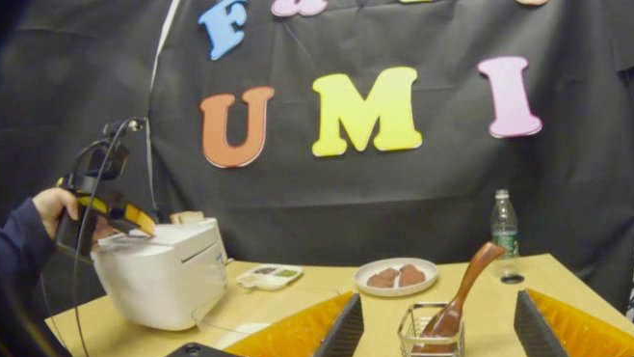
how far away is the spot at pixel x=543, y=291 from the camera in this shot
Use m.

From where the picture was taken, the spot at pixel x=543, y=291 is about 0.459 m away.

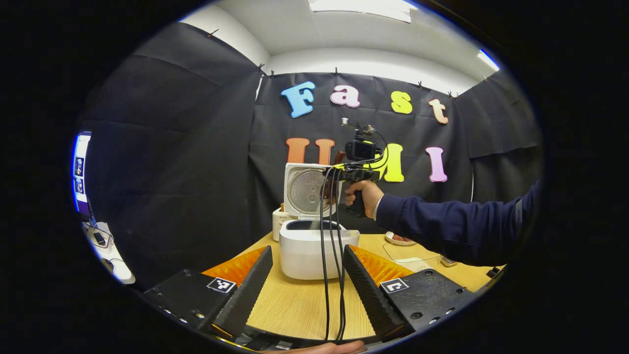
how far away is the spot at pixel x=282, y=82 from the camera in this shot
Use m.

From where the picture was taken, the spot at pixel x=282, y=82 is about 0.996 m away.

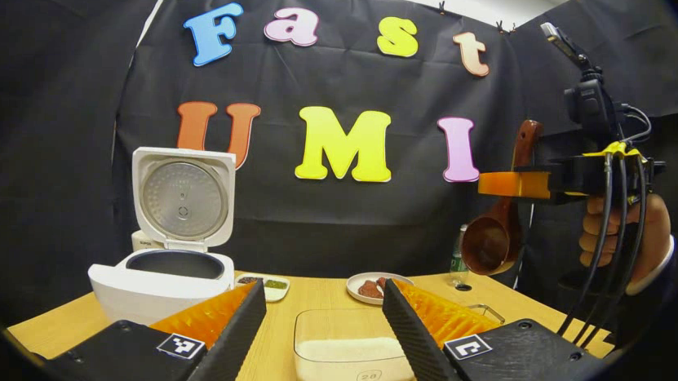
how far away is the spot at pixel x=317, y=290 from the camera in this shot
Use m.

From where the picture was taken, the spot at pixel x=317, y=290 is about 0.665 m away.

